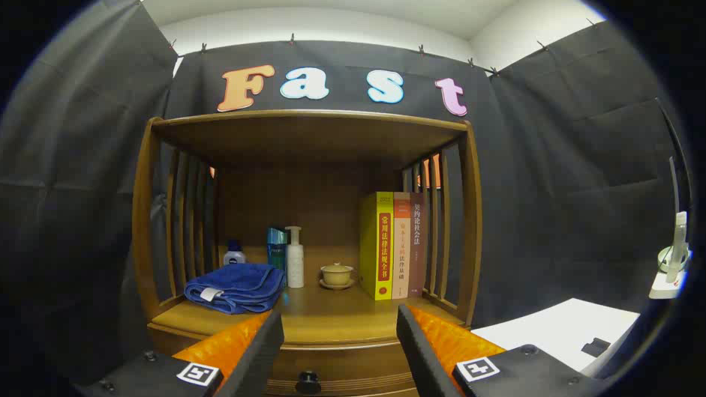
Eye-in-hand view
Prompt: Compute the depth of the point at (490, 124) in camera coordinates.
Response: That's 44.3 inches.

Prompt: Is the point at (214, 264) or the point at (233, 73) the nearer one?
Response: The point at (214, 264), I think.

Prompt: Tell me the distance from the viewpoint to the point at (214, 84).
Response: Roughly 37.6 inches from the viewpoint.

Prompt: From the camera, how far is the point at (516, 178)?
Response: 42.1 inches, roughly.

